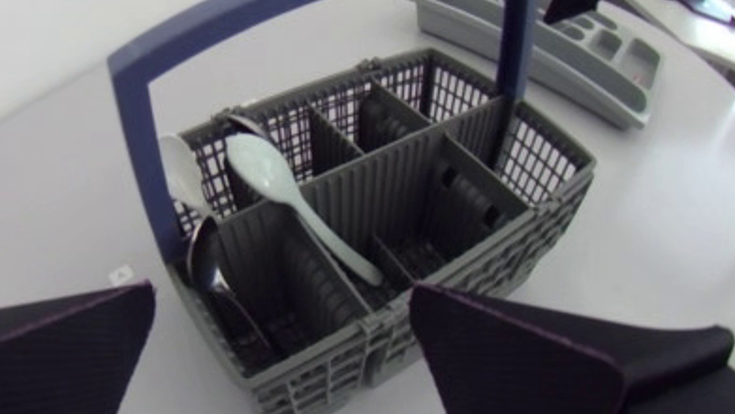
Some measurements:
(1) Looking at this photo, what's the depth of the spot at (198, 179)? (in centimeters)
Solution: Roughly 22.6 cm.
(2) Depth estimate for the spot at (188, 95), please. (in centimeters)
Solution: The depth is 45.0 cm.
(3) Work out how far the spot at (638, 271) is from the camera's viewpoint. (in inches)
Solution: Its depth is about 12.3 in.
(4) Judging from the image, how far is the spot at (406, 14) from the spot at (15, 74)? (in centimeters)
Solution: I get 58.9 cm.
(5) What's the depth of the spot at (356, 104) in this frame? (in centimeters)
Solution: The camera is 29.2 cm from the spot at (356, 104).
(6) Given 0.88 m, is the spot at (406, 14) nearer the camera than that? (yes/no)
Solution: yes
